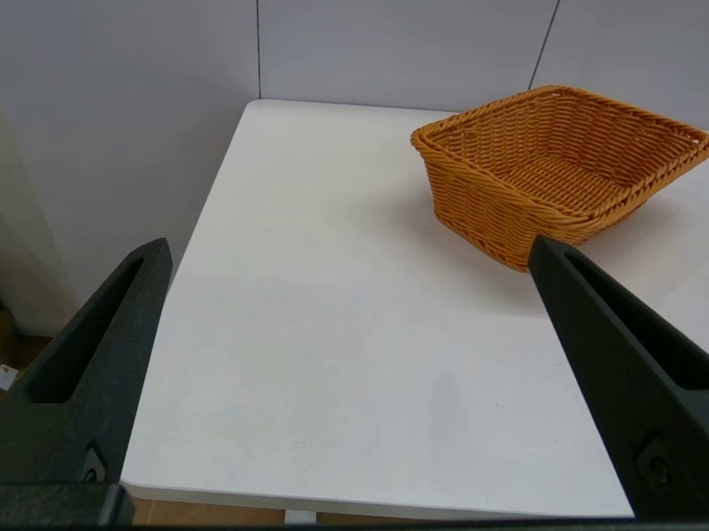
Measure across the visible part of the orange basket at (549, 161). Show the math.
Actual span ≈ 28.3 cm
Opposite edges: (435, 211), (688, 125)
Apparent span = √((688 − 435)² + (211 − 125)²) = 267 px
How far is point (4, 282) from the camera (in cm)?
100.2
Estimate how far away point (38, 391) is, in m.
0.076
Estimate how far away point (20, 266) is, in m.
0.968
